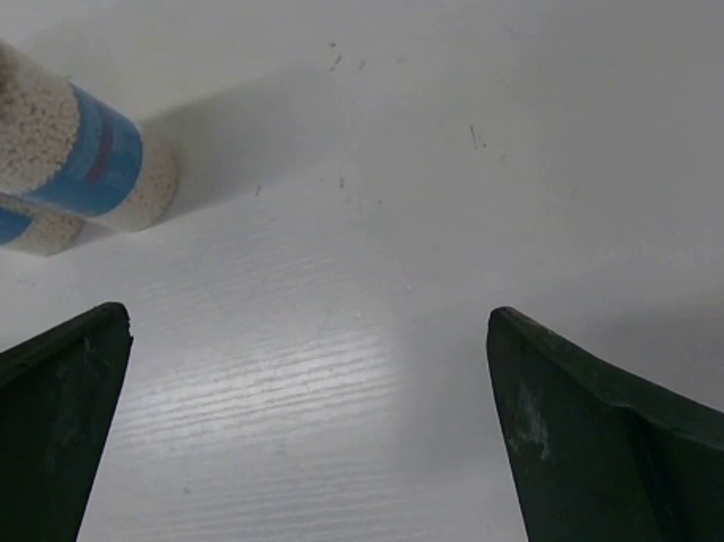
<question>Quick one: the spot at x=592, y=412 nearer the lens than the spot at x=473, y=453?
(A) No (B) Yes</question>
<answer>B</answer>
<question>Judging from the image, how far is the spot at x=592, y=412 from the spot at x=541, y=347?
(A) 1.5 centimeters (B) 2.7 centimeters (C) 5.0 centimeters</question>
<answer>B</answer>
<question>I want to know how far the spot at x=541, y=347 is from the camera.
(A) 2.2 centimeters (B) 3.9 centimeters (C) 11.5 centimeters (D) 6.7 centimeters</question>
<answer>C</answer>
